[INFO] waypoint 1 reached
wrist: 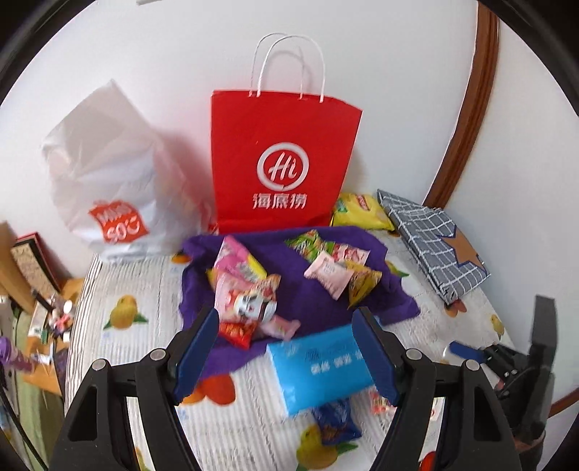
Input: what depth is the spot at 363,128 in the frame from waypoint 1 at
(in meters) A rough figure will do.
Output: ~0.43 m.
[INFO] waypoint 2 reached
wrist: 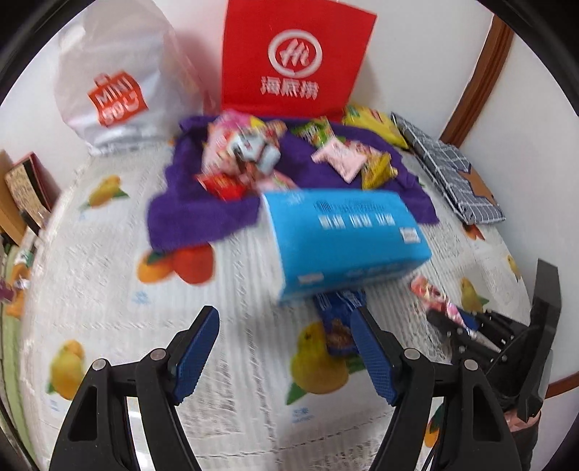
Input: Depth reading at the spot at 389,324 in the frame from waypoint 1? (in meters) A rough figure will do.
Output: ~0.33 m.
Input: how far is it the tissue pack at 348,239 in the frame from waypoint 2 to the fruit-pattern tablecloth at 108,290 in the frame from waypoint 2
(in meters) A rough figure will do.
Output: ~0.23 m.
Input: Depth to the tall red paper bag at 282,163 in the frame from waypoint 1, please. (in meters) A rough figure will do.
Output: ~0.33 m.
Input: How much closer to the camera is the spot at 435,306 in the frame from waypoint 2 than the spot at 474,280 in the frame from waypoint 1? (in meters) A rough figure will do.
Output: 0.19 m.
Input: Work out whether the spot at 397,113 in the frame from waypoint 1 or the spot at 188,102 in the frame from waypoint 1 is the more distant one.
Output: The spot at 397,113 in the frame from waypoint 1.
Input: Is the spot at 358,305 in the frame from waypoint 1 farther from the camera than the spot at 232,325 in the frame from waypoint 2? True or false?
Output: True.
